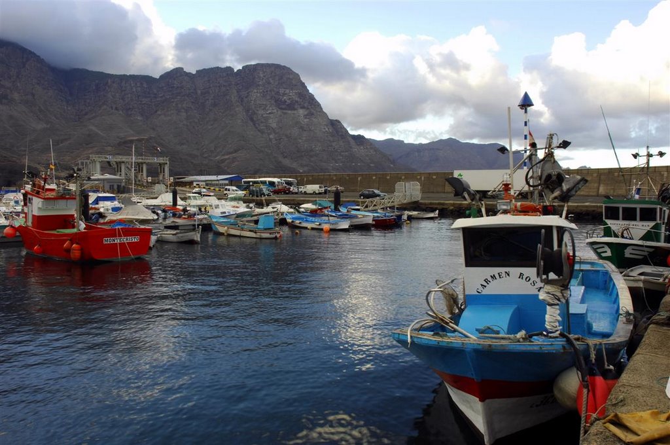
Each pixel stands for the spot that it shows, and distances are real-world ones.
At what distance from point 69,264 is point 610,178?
6998 cm

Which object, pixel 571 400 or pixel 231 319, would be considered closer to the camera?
pixel 571 400

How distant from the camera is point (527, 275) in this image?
10.6m

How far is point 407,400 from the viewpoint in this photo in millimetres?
11977

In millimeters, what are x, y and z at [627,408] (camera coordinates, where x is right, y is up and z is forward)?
(4248, -2701, 7250)

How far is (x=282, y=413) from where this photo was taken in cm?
1124

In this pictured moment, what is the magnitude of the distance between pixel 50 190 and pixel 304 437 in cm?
3064

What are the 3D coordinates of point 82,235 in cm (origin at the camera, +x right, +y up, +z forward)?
(-1554, -78, 3070)

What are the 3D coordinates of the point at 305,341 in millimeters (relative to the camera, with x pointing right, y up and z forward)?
(-946, -3880, 16234)

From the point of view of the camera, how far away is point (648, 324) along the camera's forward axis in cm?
1273

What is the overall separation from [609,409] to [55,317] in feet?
62.0

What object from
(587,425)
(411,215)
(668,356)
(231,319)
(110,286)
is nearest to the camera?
(587,425)

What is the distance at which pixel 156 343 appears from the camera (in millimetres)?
16125

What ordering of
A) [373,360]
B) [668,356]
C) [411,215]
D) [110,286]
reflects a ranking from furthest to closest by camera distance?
[411,215]
[110,286]
[373,360]
[668,356]

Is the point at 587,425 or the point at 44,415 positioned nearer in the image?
the point at 587,425

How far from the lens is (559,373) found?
30.6ft

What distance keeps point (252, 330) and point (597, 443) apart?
41.8ft

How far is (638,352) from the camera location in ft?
33.1

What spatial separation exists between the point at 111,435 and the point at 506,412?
7912 mm

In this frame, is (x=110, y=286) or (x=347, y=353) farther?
(x=110, y=286)

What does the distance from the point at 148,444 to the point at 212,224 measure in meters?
42.6

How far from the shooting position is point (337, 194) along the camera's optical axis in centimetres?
6638

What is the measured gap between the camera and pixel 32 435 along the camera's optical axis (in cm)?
1038
